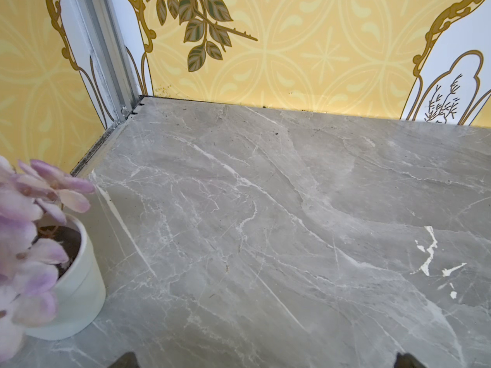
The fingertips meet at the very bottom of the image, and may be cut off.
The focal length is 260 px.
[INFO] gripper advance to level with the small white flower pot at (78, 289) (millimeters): 62
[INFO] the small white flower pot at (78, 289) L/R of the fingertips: left
